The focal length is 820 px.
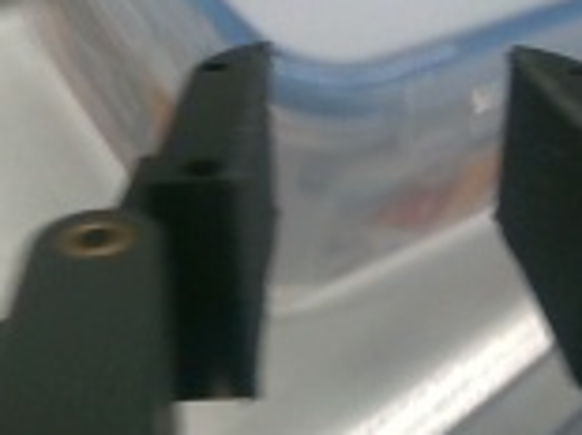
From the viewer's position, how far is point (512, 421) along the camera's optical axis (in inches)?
14.84

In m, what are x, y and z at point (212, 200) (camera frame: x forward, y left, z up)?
(0.079, 0.008, 0.002)

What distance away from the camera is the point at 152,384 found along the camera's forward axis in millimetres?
58

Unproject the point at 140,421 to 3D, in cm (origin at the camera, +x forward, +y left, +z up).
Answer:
(5.4, 0.9, -1.3)

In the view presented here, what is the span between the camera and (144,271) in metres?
0.07

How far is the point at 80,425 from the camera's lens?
0.176 feet

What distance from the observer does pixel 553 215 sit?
0.314ft

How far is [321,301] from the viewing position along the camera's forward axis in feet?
0.57

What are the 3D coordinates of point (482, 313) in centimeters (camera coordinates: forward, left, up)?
(17.8, -4.2, -2.1)

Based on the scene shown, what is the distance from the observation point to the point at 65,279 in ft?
0.22

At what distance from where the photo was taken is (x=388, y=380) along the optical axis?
0.536 feet

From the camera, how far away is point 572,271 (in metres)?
0.09
